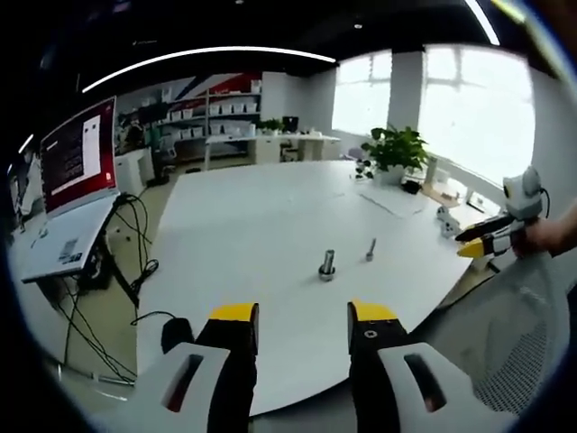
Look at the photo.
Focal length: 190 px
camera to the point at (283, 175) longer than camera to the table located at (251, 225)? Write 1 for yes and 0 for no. 1
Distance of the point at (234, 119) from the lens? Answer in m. Approximately 4.641 m.
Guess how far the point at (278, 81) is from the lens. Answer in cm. Approximately 456.8 cm.
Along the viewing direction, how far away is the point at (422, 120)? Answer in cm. Approximately 213.1 cm.
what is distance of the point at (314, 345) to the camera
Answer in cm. Approximately 25.8 cm.
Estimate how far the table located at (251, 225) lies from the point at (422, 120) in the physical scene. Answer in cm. Approximately 292.2 cm.
